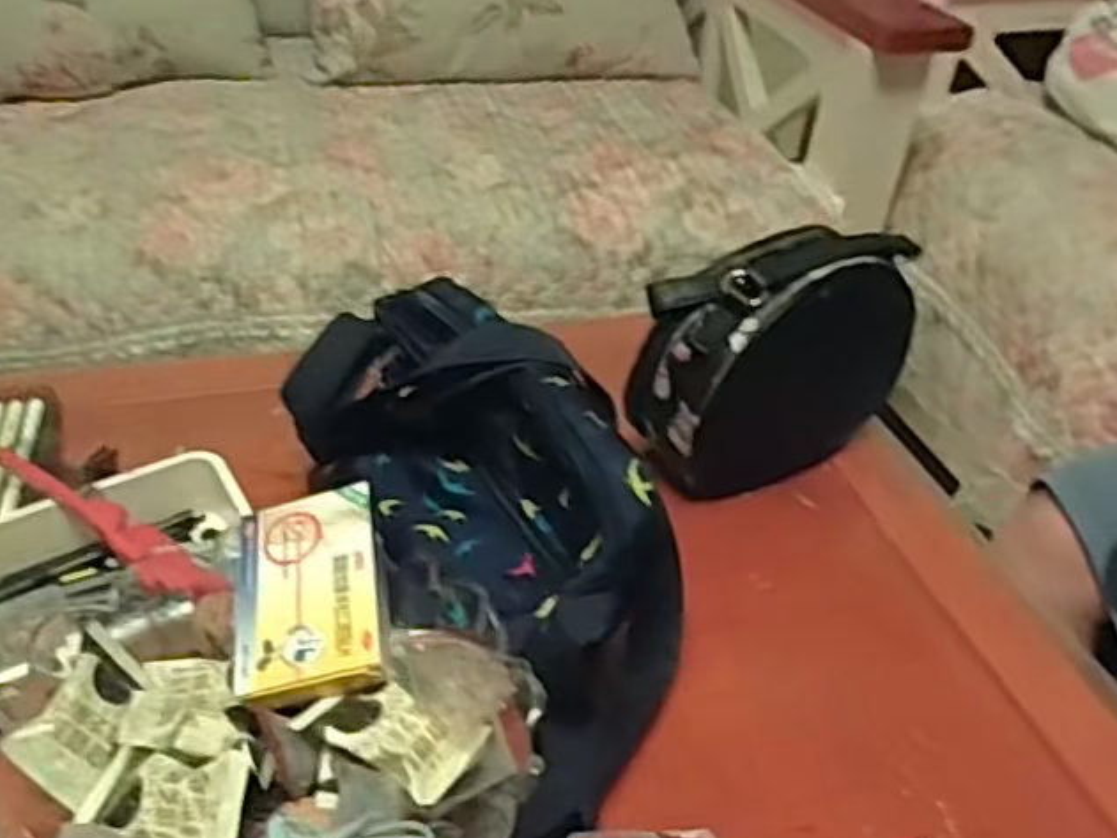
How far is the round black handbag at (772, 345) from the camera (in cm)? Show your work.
Opposite edges: (633, 362), (905, 362)
Actual span ≈ 17.5 cm
Span in pixels = 905 - 633 = 272 px
Focal length ≈ 1010 px
Depth = focal length × actual span / span in pixels = 1010 × 17.5 / 272 = 65.0 cm
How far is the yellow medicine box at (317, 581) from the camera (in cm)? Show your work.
Opposite edges: (307, 496), (307, 700)
Actual span ≈ 9.4 cm
Span in pixels = 700 - 496 = 204 px
Depth = focal length × actual span / span in pixels = 1010 × 9.4 / 204 = 46.5 cm
